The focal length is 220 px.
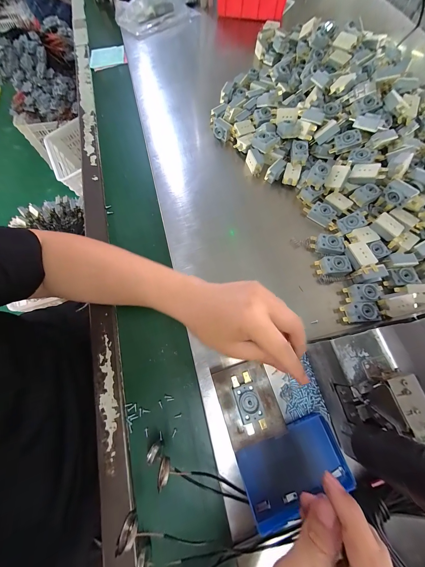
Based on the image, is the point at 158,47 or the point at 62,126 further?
the point at 62,126

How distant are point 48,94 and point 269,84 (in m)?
1.133

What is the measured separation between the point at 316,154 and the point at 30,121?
1.531 metres

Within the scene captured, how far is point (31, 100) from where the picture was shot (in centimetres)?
100.0

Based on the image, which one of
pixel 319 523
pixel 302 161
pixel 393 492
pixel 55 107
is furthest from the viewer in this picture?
pixel 55 107

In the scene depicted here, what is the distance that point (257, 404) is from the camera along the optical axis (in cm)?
26.1

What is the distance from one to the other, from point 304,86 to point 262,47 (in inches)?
8.38

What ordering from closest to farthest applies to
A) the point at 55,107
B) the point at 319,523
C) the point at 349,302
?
the point at 319,523
the point at 349,302
the point at 55,107

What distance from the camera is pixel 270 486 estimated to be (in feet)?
0.884

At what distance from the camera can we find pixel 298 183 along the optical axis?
1.300 feet

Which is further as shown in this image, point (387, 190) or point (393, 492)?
point (387, 190)

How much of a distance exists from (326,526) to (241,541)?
5.57 inches

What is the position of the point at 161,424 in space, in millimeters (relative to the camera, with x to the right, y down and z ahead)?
(-67, 180, 304)

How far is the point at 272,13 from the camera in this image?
0.597 metres

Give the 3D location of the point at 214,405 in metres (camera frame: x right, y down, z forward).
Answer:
(0.001, 0.156, 0.306)

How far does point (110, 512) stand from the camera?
27.9 cm

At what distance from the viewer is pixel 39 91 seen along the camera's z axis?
0.964 metres

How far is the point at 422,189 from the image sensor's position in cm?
34.4

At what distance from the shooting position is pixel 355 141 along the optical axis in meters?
0.369

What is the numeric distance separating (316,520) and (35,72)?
5.335 feet

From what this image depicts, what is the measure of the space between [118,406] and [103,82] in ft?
2.649

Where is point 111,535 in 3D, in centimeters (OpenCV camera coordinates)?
(-11.4, 28.0, 27.1)

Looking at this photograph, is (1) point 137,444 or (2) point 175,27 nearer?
(1) point 137,444
